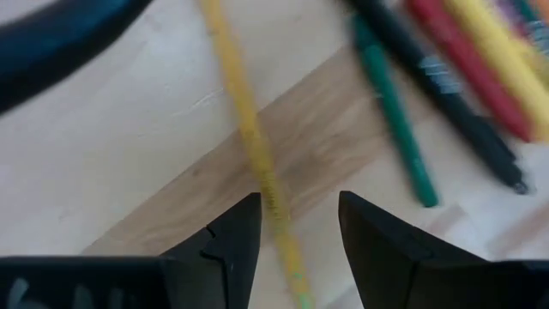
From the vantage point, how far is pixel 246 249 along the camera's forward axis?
0.077 m

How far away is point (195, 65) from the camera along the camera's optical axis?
4.14 inches

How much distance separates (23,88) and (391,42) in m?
0.138

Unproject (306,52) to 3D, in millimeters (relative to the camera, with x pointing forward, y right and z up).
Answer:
(110, 12, 41)

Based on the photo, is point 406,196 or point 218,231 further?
point 406,196

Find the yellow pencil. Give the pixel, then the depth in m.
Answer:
(249, 138), 0.111 m

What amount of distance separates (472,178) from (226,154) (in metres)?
0.114

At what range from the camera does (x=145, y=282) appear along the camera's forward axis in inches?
1.38

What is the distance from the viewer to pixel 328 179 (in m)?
0.120

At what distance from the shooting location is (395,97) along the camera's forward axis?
113mm

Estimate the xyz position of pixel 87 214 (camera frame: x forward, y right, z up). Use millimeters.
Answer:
(109, -75, -22)

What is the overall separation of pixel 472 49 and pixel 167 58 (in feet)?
0.405

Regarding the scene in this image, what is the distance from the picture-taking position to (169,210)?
0.370 feet

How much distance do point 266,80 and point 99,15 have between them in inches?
2.50

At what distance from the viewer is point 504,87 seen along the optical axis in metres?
0.119

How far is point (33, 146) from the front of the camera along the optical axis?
10.2 centimetres

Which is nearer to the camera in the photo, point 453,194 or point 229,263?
point 229,263

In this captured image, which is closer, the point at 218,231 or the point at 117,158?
the point at 218,231
